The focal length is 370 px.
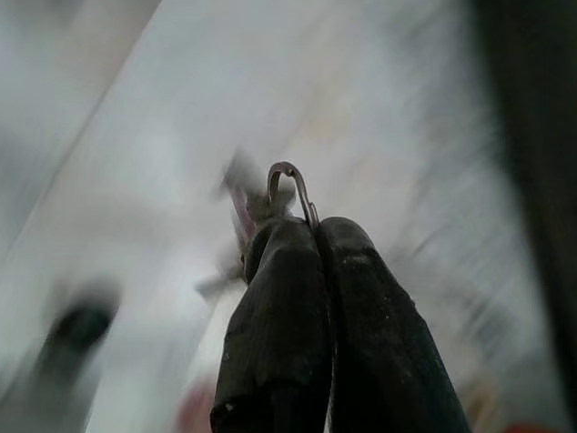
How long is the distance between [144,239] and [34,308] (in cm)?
18.2

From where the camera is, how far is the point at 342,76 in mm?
779

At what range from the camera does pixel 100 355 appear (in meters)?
0.577

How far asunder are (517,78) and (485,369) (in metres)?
0.650

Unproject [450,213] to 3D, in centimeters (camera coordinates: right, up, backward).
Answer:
(37.6, 0.8, -84.6)

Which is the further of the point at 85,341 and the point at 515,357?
the point at 515,357

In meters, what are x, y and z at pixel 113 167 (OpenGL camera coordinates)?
(-0.285, 0.080, -0.587)

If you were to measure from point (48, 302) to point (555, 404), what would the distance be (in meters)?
1.097

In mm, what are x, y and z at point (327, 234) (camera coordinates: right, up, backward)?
(9, -4, -84)

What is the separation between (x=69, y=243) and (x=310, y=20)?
63.5 cm

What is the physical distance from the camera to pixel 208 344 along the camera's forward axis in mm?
636

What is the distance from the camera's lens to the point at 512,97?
2.589 ft

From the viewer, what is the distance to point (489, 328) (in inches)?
33.42

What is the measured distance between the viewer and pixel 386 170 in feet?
2.617

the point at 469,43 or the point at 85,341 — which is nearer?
the point at 85,341

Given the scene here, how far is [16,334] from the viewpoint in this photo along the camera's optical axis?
1.743 ft

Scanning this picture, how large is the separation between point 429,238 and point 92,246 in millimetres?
677

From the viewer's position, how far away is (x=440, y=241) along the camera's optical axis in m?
0.835

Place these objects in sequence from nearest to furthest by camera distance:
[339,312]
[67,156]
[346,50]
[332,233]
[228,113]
[339,312], [332,233], [67,156], [228,113], [346,50]

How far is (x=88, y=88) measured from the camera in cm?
57.8

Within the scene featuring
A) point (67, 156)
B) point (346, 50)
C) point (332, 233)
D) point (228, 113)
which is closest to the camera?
point (332, 233)

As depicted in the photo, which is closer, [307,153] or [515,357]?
[307,153]

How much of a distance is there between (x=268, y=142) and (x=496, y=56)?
546 millimetres
